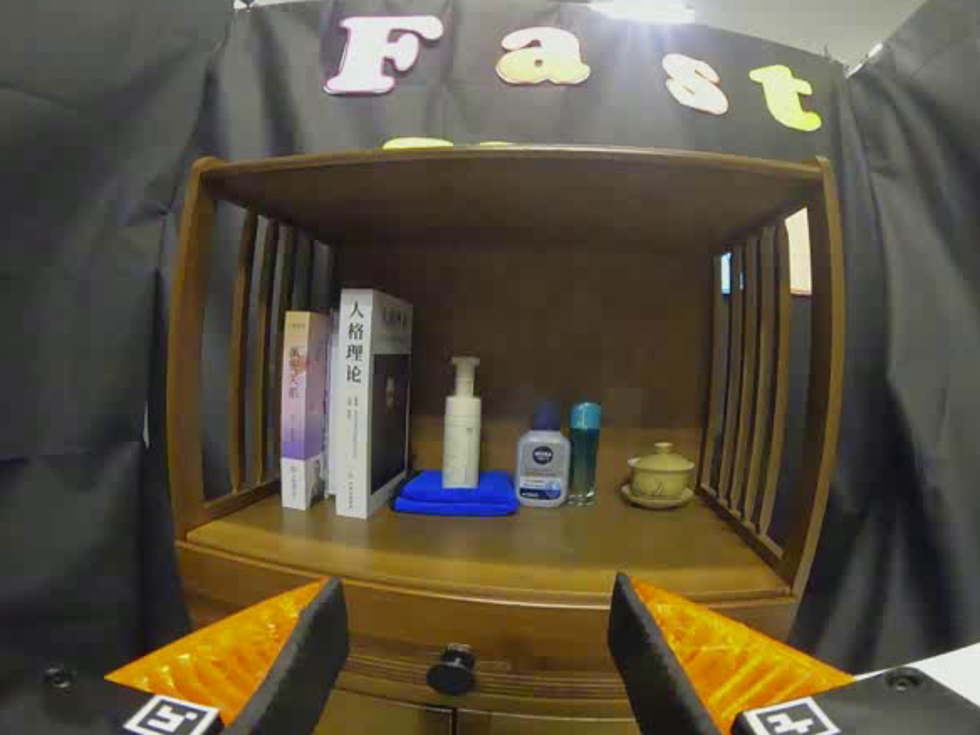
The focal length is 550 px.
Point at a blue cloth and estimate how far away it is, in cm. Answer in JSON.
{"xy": [423, 500], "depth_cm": 57.6}
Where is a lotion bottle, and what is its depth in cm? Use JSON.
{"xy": [460, 408], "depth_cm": 64.2}
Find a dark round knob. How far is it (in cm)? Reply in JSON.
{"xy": [453, 668], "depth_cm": 34.8}
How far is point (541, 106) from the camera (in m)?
1.251
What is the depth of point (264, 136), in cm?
118.6
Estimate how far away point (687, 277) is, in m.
0.710
